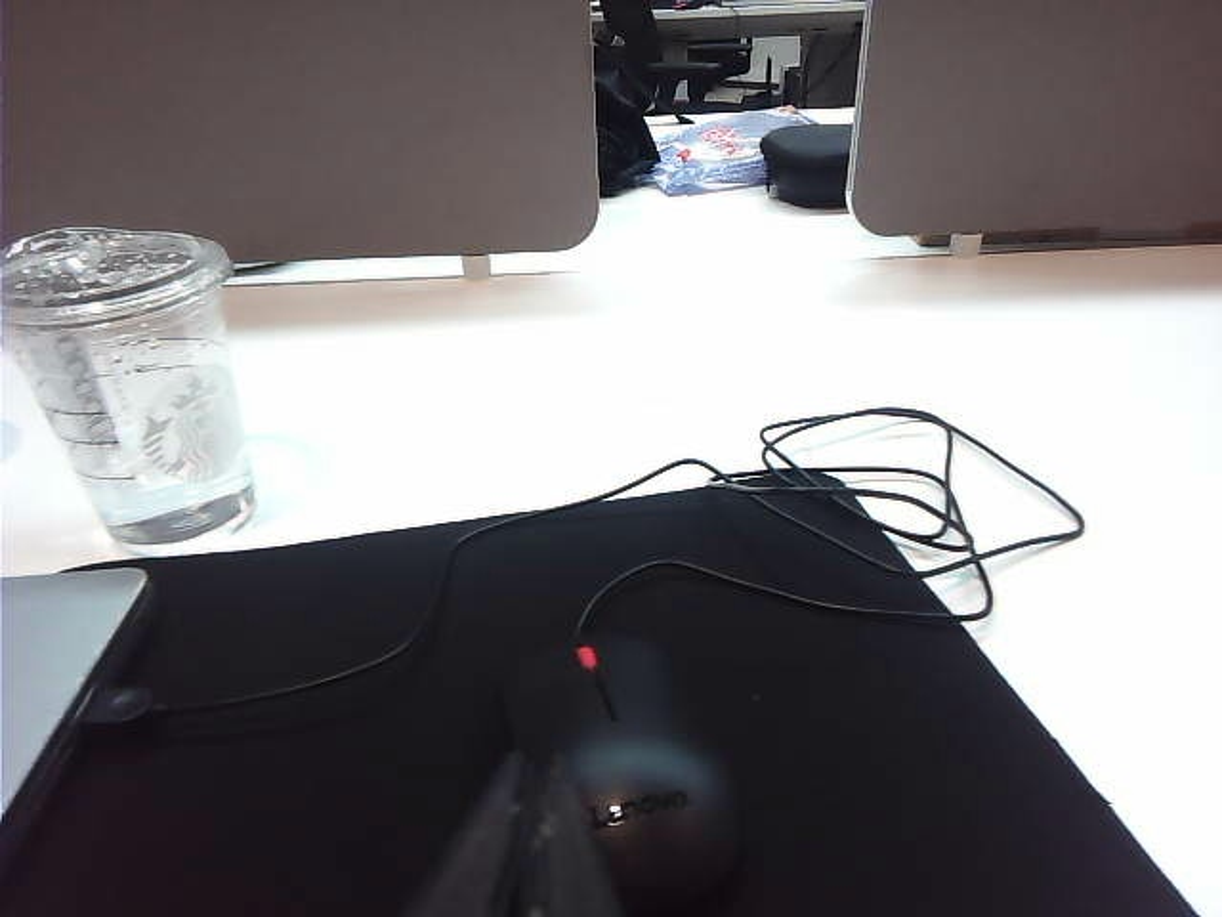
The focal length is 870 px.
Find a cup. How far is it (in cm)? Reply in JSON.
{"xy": [111, 310], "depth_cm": 32.5}
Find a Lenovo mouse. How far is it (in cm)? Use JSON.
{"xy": [596, 705], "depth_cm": 26.3}
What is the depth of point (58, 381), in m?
0.338
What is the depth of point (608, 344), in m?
0.583
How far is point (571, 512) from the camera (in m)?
0.402
